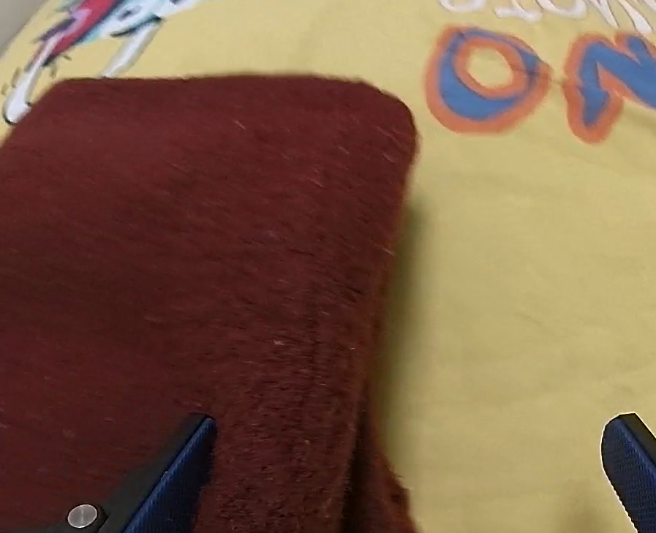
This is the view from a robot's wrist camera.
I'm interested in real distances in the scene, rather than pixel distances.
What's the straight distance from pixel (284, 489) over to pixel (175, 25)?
I get 45.3 cm.
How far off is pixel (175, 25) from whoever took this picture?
About 40.5 cm.
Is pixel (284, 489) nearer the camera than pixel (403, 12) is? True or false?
True
